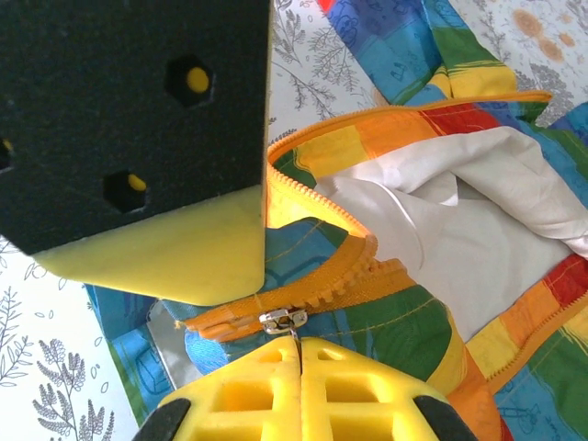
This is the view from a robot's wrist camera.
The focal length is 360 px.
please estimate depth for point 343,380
0.071 metres
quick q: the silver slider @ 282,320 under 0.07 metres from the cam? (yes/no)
no
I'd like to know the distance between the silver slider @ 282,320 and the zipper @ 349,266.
0.025 metres
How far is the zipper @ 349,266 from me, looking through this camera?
0.106 metres
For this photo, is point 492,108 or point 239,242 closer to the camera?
point 239,242
